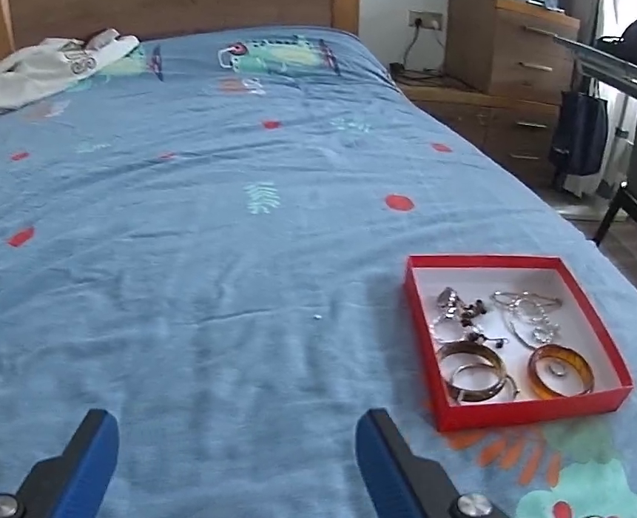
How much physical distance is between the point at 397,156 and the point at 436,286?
39.8 centimetres

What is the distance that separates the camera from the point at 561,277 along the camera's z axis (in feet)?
1.628

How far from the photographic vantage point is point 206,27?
1631mm

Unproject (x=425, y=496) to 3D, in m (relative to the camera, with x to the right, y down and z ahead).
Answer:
(0.022, 0.045, 0.078)

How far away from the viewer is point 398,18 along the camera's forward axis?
1.840m

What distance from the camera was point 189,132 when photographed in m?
0.880

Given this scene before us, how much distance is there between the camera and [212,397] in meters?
0.364

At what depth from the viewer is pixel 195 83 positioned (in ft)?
4.024

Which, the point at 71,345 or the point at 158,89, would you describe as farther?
the point at 158,89

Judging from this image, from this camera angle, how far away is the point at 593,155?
1651mm

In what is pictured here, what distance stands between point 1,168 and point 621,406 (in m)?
1.079

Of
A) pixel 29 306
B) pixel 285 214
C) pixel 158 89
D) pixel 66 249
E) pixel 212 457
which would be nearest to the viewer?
pixel 212 457

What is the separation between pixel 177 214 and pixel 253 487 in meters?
0.407

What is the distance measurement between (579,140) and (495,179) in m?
1.152

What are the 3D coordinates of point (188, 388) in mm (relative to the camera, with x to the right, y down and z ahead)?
(-111, 112, 370)

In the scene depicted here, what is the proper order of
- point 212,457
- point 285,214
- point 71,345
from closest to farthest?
point 212,457 < point 71,345 < point 285,214

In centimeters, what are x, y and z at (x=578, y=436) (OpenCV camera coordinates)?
(24.6, 15.2, 34.6)

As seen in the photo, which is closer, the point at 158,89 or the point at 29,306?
the point at 29,306

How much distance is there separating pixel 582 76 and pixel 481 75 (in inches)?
19.89

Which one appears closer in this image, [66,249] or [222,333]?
[222,333]

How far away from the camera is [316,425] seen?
1.140ft

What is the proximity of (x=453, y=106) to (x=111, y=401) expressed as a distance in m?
1.722

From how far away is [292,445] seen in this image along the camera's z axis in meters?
0.333
